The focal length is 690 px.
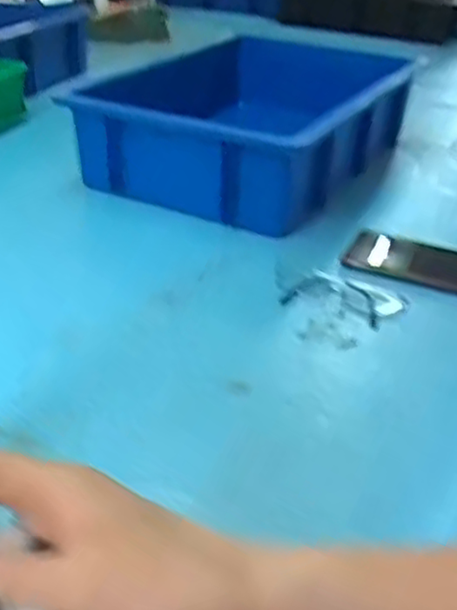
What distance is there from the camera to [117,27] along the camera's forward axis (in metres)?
1.546

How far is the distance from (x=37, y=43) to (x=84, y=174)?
40.1cm

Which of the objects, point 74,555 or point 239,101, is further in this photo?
point 239,101

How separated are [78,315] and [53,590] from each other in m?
0.419

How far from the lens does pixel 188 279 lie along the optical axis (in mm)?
661

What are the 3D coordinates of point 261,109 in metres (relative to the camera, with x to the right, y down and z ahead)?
(0.052, -0.311, 1.125)

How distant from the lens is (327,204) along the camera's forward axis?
2.632 feet

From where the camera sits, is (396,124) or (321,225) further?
(396,124)

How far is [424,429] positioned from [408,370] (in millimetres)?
58

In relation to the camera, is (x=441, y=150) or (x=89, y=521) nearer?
(x=89, y=521)

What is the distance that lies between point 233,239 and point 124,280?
0.436 ft

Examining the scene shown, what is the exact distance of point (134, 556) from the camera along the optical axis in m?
0.220

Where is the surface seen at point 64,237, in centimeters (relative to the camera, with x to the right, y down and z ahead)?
(-17.7, -7.2, 74.7)

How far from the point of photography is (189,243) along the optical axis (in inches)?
28.43

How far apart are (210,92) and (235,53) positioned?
0.070 m

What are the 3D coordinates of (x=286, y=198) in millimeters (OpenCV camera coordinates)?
(61, -112, 742)

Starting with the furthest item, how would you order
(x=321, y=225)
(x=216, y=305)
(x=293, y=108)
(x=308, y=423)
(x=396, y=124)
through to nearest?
(x=293, y=108) → (x=396, y=124) → (x=321, y=225) → (x=216, y=305) → (x=308, y=423)

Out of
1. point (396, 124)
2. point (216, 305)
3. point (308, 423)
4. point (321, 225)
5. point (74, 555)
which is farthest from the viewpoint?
point (396, 124)

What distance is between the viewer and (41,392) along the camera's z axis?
1.702 ft

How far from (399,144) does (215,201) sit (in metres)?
0.371

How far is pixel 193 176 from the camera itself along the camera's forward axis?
0.757m

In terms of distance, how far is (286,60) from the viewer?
1.073 meters

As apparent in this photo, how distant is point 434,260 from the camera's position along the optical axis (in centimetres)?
72.5
